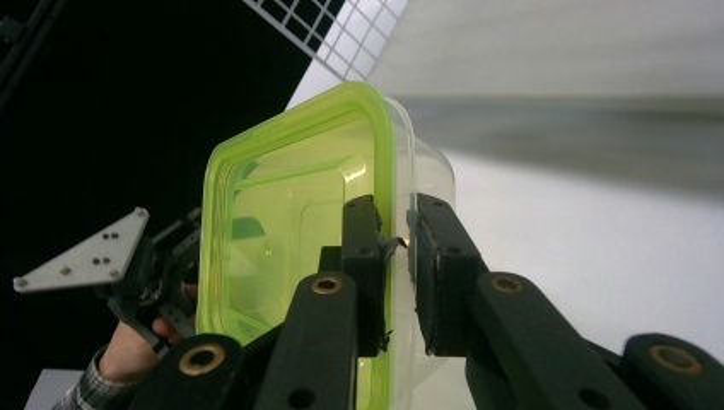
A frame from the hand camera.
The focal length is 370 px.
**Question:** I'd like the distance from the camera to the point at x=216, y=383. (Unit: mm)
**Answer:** Approx. 52 millimetres.

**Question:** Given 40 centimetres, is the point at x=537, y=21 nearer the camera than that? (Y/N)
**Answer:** Y.

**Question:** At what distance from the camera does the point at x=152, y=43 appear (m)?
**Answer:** Approx. 0.961 metres.

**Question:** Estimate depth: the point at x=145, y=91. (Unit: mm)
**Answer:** Approx. 984 millimetres.

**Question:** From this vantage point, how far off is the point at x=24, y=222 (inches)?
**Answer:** Approx. 36.7 inches.

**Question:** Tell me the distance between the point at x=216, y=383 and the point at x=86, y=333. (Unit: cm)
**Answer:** Approx. 134.7 centimetres.

